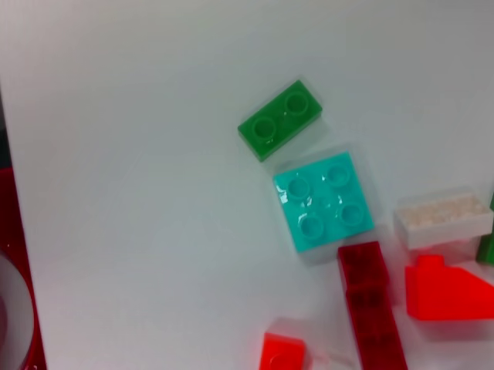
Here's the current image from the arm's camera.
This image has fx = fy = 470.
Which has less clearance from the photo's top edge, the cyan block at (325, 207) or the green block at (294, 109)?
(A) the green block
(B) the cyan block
(A) the green block
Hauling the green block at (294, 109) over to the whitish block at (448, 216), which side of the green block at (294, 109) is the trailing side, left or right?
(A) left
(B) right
(A) left
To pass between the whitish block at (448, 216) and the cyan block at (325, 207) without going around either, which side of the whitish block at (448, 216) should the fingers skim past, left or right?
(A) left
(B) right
(A) left
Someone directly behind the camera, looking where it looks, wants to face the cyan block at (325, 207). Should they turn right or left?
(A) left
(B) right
(B) right
